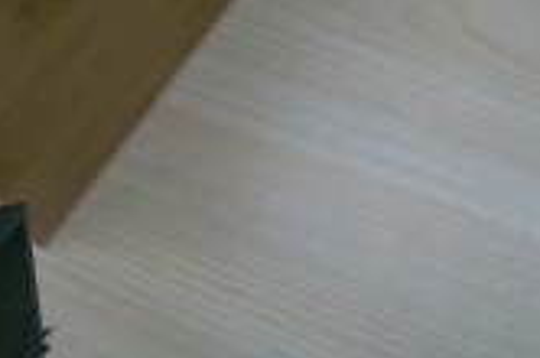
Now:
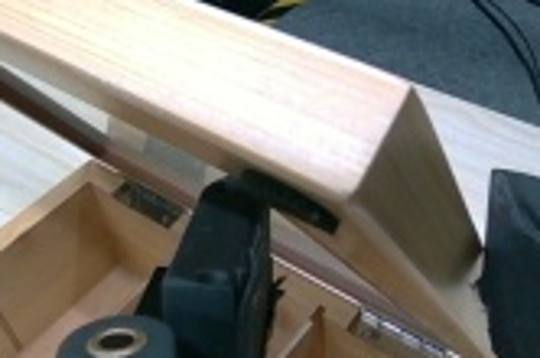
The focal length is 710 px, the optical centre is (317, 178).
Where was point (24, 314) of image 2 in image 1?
out of view
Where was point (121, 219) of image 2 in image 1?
out of view
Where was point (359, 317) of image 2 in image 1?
out of view
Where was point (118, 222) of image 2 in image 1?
out of view
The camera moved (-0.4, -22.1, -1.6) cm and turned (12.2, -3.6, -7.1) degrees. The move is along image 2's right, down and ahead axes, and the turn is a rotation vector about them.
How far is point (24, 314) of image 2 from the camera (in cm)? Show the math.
Match in image 1: out of view, so can't triangulate
Estimated depth: about 34.4 cm
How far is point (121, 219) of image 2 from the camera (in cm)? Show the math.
Match in image 1: out of view, so can't triangulate
Estimated depth: about 34.7 cm
